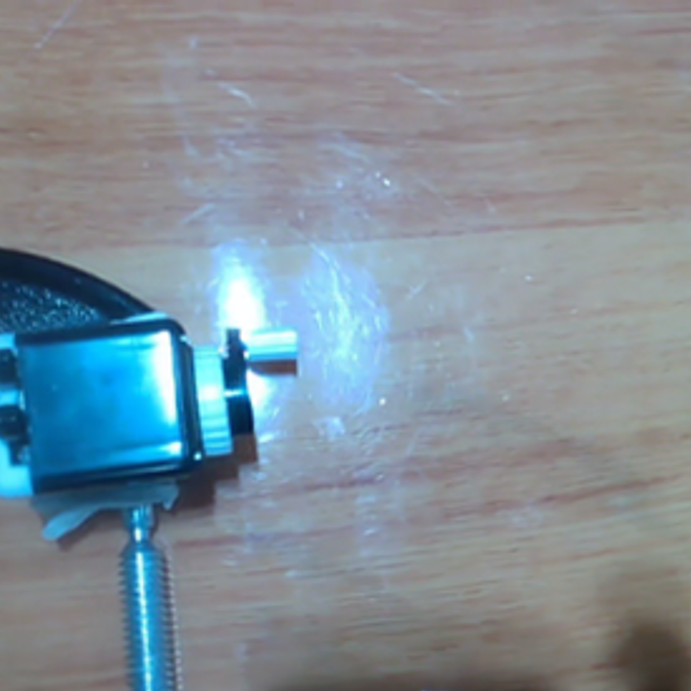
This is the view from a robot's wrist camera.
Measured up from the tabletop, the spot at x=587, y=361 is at zero inches.
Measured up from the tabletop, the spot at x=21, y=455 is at three inches.
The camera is fifteen inches above the tabletop.
